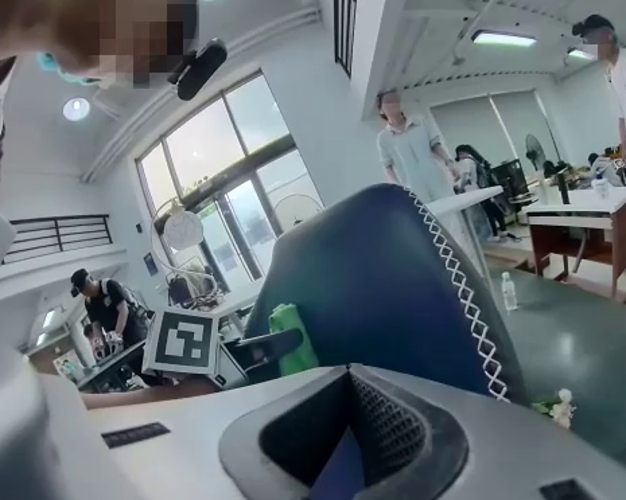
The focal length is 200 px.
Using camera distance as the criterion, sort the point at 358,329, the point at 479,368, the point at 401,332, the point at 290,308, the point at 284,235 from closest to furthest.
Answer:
the point at 479,368
the point at 401,332
the point at 358,329
the point at 290,308
the point at 284,235

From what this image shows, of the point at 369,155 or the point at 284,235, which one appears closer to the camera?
the point at 284,235

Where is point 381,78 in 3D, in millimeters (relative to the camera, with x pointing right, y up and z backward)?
(771, 2197, -2100)

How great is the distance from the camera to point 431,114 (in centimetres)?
294.5

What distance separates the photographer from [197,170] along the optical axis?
3.863 meters

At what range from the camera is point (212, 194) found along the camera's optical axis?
3825 mm

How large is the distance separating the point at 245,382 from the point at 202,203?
14.331ft

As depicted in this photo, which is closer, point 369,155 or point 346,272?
point 346,272

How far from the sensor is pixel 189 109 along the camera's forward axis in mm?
3660

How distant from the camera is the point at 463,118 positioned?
2.910 metres

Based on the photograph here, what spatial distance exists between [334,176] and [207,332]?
3.416m

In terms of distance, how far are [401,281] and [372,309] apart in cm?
4.5

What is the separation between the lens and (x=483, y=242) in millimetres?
2341

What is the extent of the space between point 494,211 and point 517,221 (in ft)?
2.167

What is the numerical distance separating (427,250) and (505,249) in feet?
8.459

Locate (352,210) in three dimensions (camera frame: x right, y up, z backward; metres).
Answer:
(0.042, 0.044, -0.218)

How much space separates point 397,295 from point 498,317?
0.080m

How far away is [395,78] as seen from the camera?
250.1 centimetres

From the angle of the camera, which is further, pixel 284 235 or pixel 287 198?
pixel 287 198

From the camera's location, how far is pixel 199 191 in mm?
3842

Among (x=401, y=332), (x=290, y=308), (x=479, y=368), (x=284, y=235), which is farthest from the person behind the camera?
(x=284, y=235)

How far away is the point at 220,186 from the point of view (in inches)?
149.30

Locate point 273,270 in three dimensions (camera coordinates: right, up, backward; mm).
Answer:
(-70, -37, -366)
